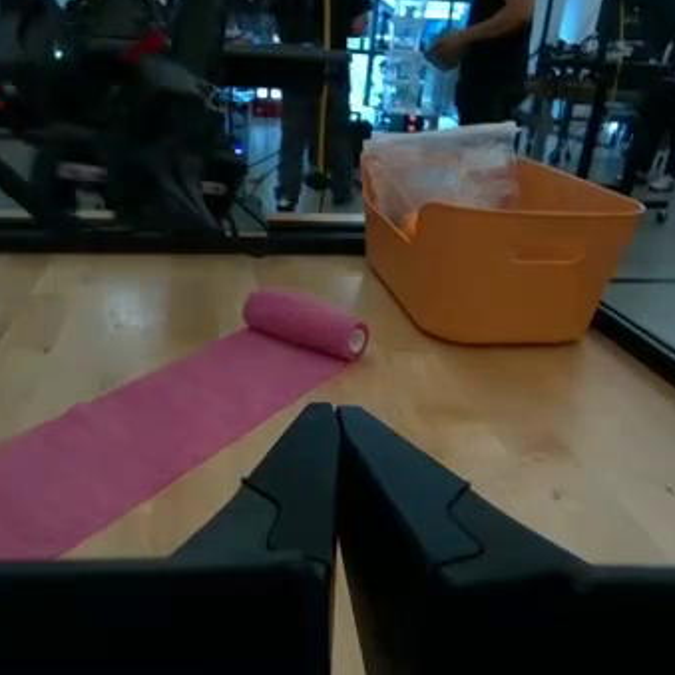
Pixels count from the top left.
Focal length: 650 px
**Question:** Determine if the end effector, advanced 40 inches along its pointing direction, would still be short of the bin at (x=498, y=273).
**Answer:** Nope.

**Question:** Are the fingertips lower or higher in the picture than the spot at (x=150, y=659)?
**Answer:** The fingertips are higher in the picture.

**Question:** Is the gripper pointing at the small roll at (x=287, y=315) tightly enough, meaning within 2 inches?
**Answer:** Nope.

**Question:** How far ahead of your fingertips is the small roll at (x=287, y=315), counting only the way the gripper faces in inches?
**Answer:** Depth-wise, along the approach, the small roll at (x=287, y=315) lies in front of the fingers by 15.4 inches.

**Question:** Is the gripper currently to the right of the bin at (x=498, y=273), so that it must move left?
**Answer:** Nope.

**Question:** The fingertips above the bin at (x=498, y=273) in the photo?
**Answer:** Nope.

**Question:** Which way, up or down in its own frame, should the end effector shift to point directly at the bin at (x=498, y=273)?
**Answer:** In the end effector's frame, pointing straight at the bin at (x=498, y=273) requires the gripper to move down.

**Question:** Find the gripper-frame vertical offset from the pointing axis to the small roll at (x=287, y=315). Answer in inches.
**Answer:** In the end effector's frame, the vertical correction needed to align with the small roll at (x=287, y=315) is 4.8 inches down.

